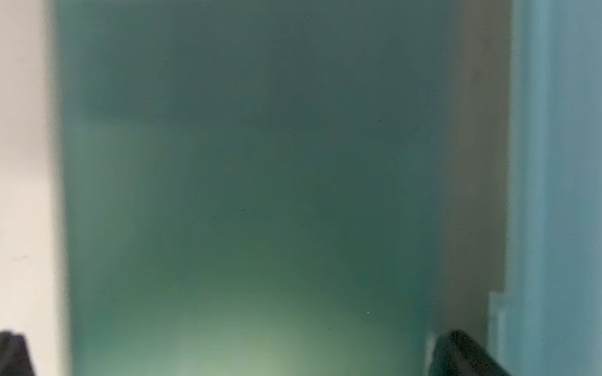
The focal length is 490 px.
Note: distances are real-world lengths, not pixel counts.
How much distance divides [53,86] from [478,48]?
0.302 ft

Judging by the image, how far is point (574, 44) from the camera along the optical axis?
9.2cm

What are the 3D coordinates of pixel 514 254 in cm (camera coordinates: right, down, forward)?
(3.9, 1.0, 10.5)

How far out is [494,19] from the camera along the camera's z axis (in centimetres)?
9.3

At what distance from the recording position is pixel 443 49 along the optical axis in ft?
0.314

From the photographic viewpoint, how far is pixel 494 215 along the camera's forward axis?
0.103 metres

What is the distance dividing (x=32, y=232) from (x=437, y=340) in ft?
0.316

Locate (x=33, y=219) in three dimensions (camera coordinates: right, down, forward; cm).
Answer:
(-6.9, 0.8, 11.9)

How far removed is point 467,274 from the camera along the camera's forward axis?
0.355 ft

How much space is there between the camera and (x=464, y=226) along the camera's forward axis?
0.345ft

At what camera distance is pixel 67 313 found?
0.126 m

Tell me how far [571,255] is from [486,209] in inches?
0.63

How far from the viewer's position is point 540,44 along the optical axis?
0.093 meters
